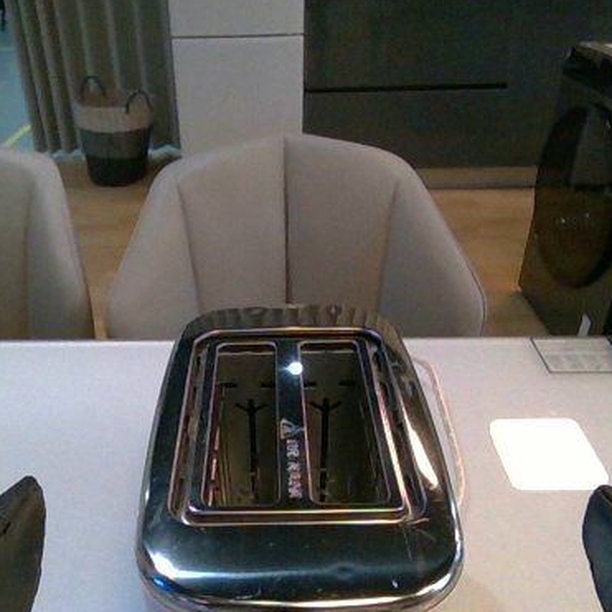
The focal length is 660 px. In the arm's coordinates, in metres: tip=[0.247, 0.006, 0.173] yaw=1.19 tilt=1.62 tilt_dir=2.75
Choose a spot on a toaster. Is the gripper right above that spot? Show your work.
Toaster: at (302, 523)
Spot straight below the gripper: below the picture
Error right in the picture ≈ 0.009 m
Error up in the picture ≈ 0.150 m
Picture right, in the arm's axes = (cos(yaw), sin(yaw)) = (cos(1.19), sin(1.19)) = (0.372, 0.928)
Picture up, in the arm's axes = (-sin(yaw), cos(yaw)) = (-0.928, 0.372)
Move = error right * picture right + error up * picture up = 0.009 * (0.372, 0.928) + 0.150 * (-0.928, 0.372) = (-0.136, 0.064) m
Target = tip + move = (0.247, 0.006) + (-0.136, 0.064) = (0.111, 0.070) m
Length of the move = sqrt((-0.136)^2 + 0.064^2) = 0.150 m
Lined up (within 0.02 m)? 0.150 >= 0.02, so no
